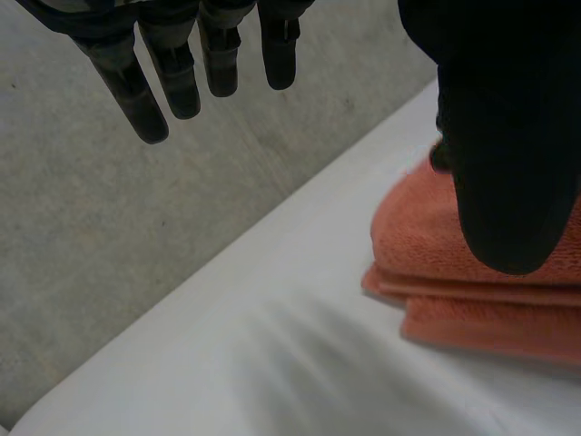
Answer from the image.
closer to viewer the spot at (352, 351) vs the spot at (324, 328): The spot at (352, 351)
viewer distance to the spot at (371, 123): 738mm
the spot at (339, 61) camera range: 692mm
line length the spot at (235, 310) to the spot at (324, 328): 156mm
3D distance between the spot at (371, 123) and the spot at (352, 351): 568mm
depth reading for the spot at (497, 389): 184mm
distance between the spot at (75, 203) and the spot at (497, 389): 567mm
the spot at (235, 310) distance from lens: 437mm
